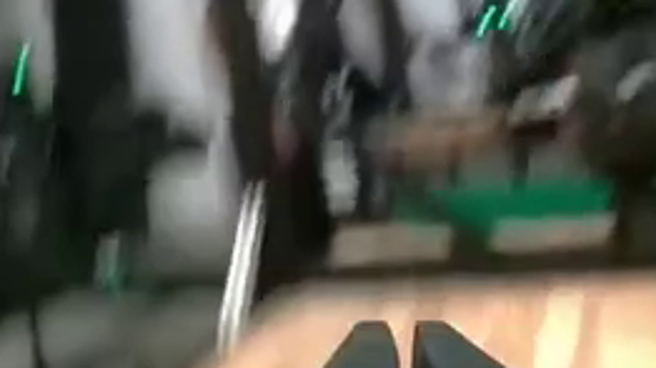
The point at (314, 309) lies at roughly 81.8 centimetres from the camera.
From the point at (499, 289) to the point at (314, 309) it is 18.5 centimetres.
Measured from the camera, the point at (424, 136) sits behind the point at (324, 281) by 119.5 centimetres.
In this image, the depth of the point at (592, 56) is roughly 54.9 centimetres.
The point at (411, 294) appears at a camera distance of 81.3 centimetres.
The camera depth at the point at (236, 48) is 79.7 centimetres.
From the viewpoint of this photo, the point at (499, 289) is 77.5 centimetres away.
